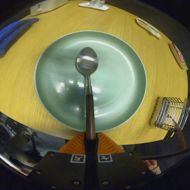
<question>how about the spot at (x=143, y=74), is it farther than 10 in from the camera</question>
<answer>no</answer>
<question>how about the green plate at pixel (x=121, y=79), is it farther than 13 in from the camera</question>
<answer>no</answer>
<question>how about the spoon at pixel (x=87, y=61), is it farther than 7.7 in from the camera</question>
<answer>no</answer>
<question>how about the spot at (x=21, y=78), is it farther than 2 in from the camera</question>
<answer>yes</answer>
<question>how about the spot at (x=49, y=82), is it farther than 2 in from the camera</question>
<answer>yes</answer>
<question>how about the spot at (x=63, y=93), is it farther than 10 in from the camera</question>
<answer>no</answer>
